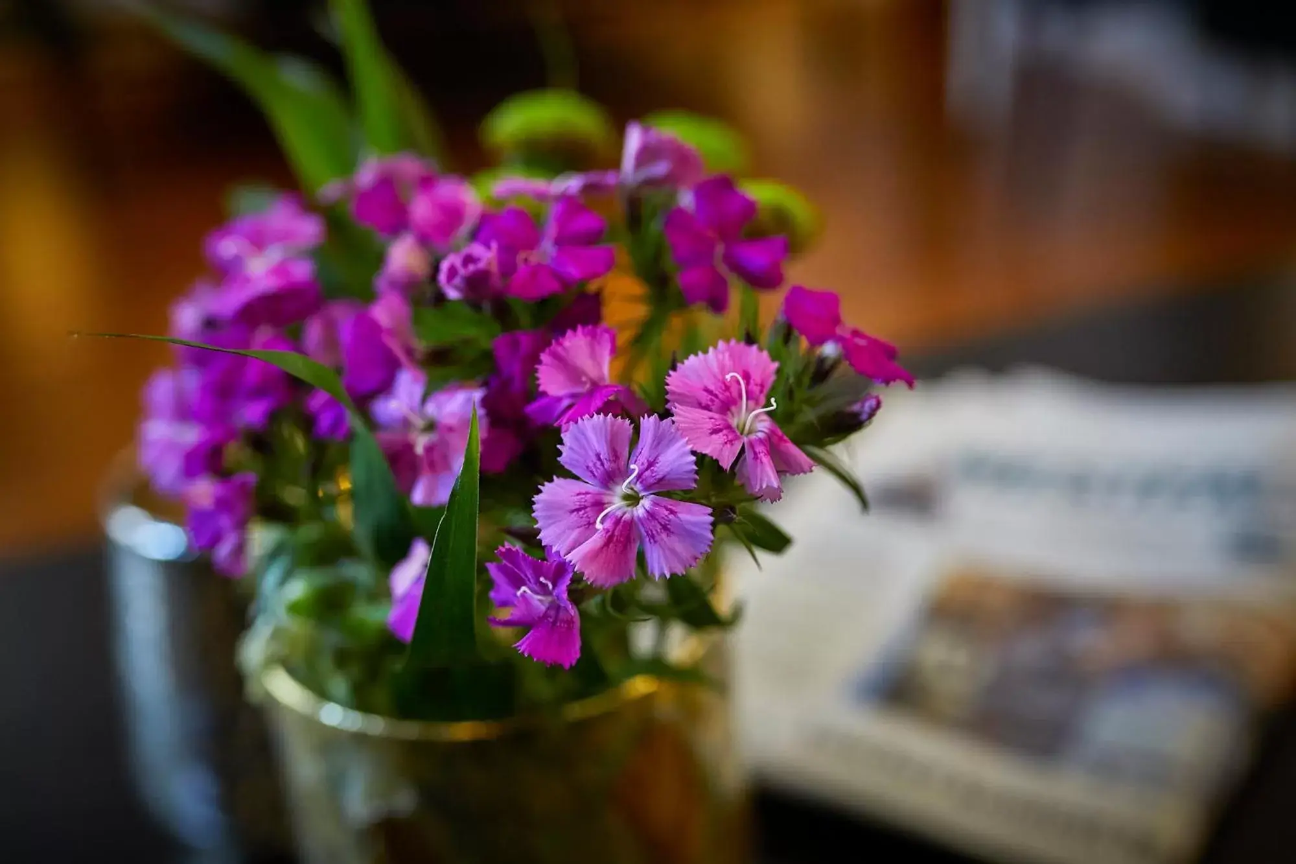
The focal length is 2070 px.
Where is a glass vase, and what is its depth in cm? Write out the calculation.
Location: (514, 781)
Opposite edges: (285, 781), (740, 781)
Apparent size = 740 - 285 = 455 px
Real size ≈ 8.7 cm
Depth = focal length · real size / apparent size = 2070 · 8.7 / 455 = 39.6 cm
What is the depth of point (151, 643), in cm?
49.2
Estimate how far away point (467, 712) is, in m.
0.37
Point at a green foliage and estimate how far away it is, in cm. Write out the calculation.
Location: (452, 575)
Opposite edges: (437, 665), (475, 411)
Apparent size = √((475 - 437)² + (665 - 411)²) = 257 px
Real size ≈ 4.0 cm
Depth = focal length · real size / apparent size = 2070 · 4.0 / 257 = 32.2 cm
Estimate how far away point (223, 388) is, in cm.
36.6
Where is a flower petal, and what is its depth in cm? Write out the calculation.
Location: (671, 533)
Opposite edges: (645, 496), (692, 564)
Apparent size = √((692 - 645)² + (564 - 496)²) = 83 px
Real size ≈ 1.2 cm
Depth = focal length · real size / apparent size = 2070 · 1.2 / 83 = 29.9 cm
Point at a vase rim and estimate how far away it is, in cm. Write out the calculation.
Location: (439, 728)
Opposite edges: (260, 685), (657, 689)
Apparent size = √((657 - 260)² + (689 - 685)²) = 397 px
Real size ≈ 7.4 cm
Depth = focal length · real size / apparent size = 2070 · 7.4 / 397 = 38.6 cm
